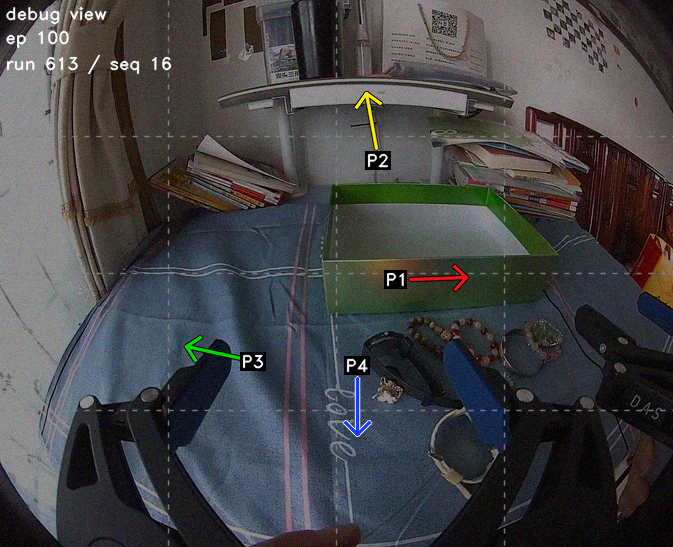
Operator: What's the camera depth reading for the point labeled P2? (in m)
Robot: About 0.278 meters.
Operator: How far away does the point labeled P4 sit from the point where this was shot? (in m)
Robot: About 0.173 meters.
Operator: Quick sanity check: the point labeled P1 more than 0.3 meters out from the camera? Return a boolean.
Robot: False
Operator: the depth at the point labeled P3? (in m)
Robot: About 0.248 meters.
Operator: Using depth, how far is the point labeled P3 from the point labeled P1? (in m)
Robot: About 0.312 meters.
